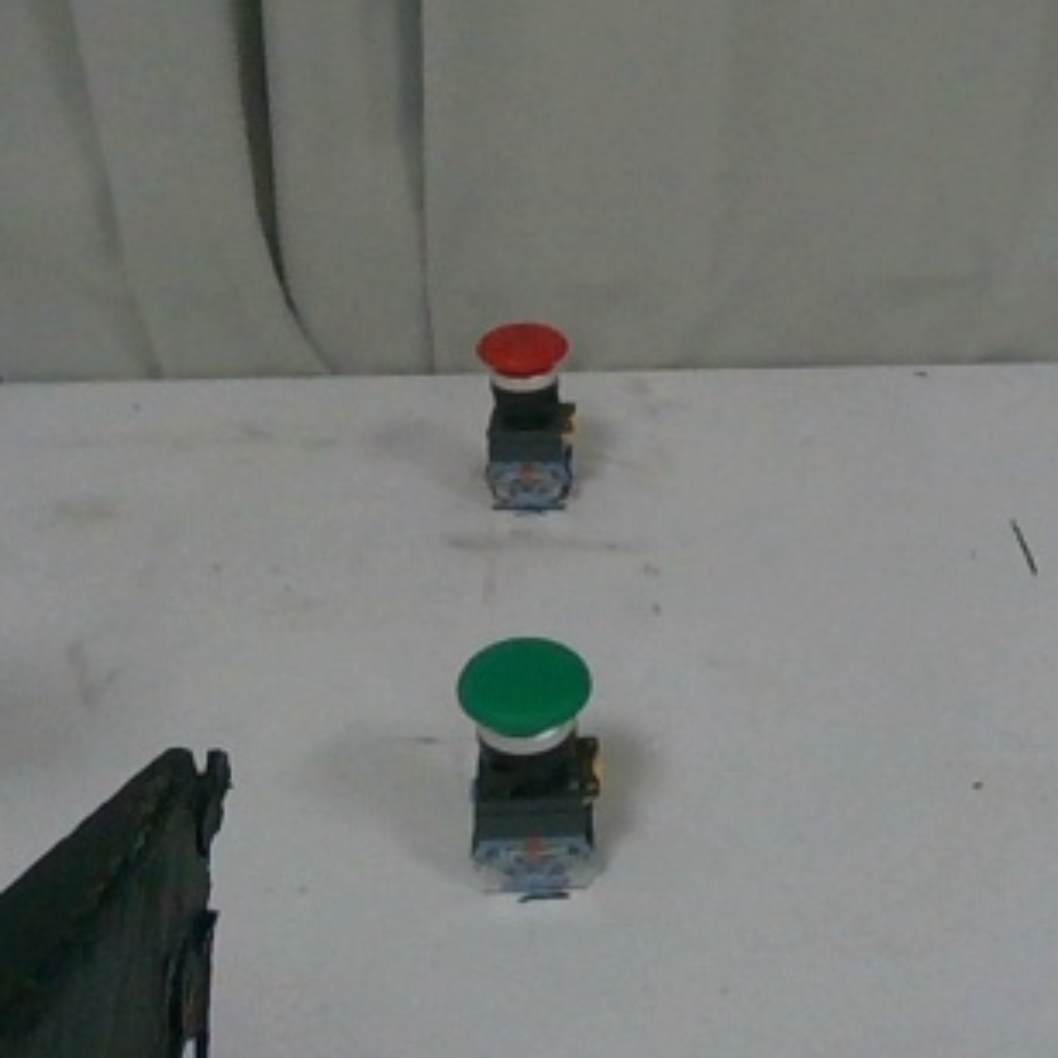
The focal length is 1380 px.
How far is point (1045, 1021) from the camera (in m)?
0.381
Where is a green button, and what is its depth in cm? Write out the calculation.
Pixel: (525, 687)
Edge pixels: (466, 715), (577, 659)
Apparent size = sqrt((577 - 466)**2 + (715 - 659)**2) = 124 px
True size ~ 3.6 cm
Distance from the camera = focal length * true size / apparent size = 1380 * 3.6 / 124 = 40.1 cm
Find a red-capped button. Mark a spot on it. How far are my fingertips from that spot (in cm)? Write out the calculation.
Where the fingertips would meet: at (716, 756), depth ~ 10.0 cm
Red-capped button: at (525, 346), depth ~ 57.9 cm
Forward = object depth - fingertip depth = 57.9 - 10.0 = 47.9 cm
Right of the fingertips ~ -4.3 cm
Down from the fingertips ~ -6.5 cm
Distance = sqrt(forward**2 + right**2 + down**2) = sqrt(47.9**2 + (-4.3)**2 + (-6.5)**2) = 48.5 cm
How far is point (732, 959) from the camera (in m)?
0.401
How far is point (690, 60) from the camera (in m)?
0.609
